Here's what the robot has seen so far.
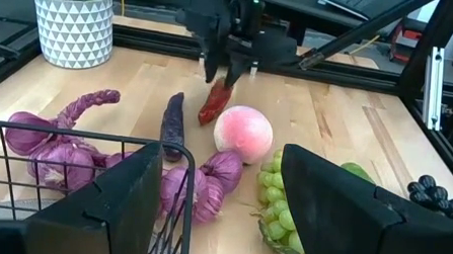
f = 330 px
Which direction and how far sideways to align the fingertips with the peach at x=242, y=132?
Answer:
Right by 49 mm
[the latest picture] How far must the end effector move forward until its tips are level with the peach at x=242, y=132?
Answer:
278 mm
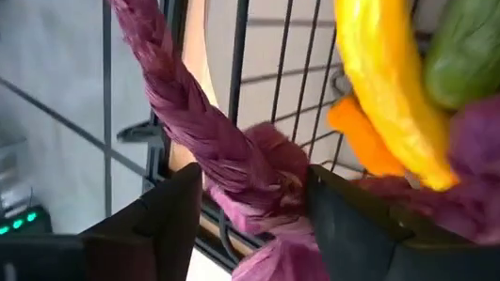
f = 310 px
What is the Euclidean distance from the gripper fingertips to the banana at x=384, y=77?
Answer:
121 mm
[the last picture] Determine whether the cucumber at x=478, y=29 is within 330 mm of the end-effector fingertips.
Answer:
Yes
